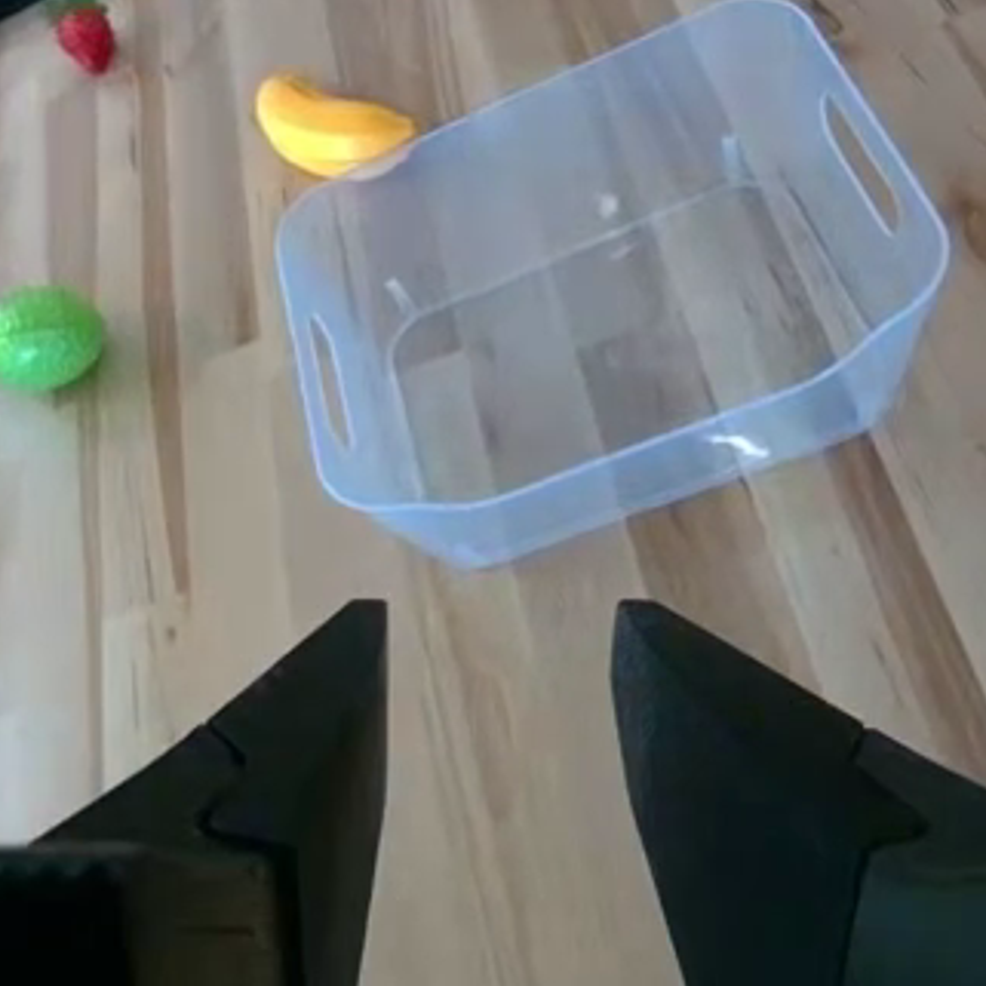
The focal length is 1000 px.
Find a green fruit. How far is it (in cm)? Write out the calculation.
Location: (41, 330)
Opposite edges: (15, 387), (63, 291)
Span in the image = sqrt((63 - 15)**2 + (387 - 291)**2) = 107 px
True span ~ 5.0 cm
Depth = focal length * true span / span in the image = 1000 * 5.0 / 107 = 46.7 cm
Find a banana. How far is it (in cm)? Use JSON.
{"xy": [330, 133], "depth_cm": 45.9}
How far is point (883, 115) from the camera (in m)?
0.385
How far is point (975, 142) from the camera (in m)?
0.366
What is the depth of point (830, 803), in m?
0.064
